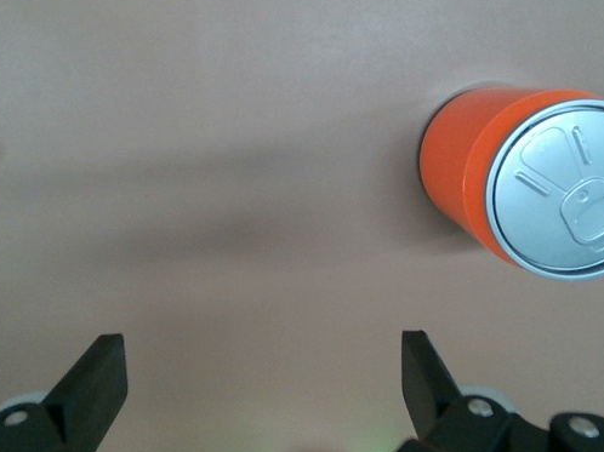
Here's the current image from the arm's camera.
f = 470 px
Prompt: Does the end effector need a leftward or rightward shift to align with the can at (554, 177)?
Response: right

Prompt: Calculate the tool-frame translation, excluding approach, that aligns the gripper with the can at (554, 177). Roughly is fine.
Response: right: 0.24 m and up: 0.02 m

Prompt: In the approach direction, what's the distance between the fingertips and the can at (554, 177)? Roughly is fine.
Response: roughly 0.25 m

